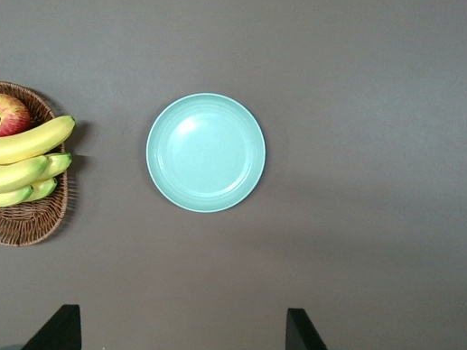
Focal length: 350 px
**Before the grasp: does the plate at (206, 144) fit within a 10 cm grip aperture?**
no

